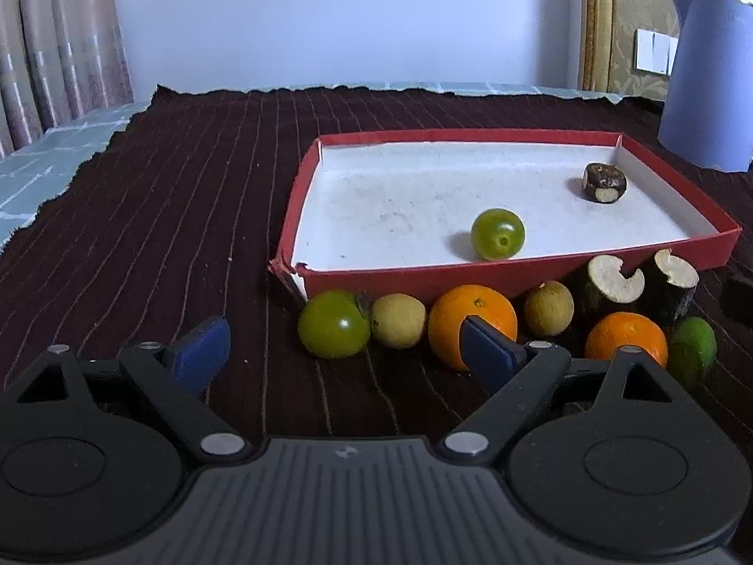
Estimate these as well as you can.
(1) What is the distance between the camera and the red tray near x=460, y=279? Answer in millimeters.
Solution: 201 mm from the camera.
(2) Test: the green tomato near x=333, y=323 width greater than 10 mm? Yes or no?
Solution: Yes
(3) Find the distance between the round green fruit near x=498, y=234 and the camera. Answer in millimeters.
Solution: Depth: 239 mm.
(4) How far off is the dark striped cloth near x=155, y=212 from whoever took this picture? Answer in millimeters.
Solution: Close to 332 mm.
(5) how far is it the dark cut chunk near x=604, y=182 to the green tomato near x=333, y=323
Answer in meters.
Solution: The distance is about 0.256 m.
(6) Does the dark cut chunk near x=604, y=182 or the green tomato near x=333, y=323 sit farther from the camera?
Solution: I think the dark cut chunk.
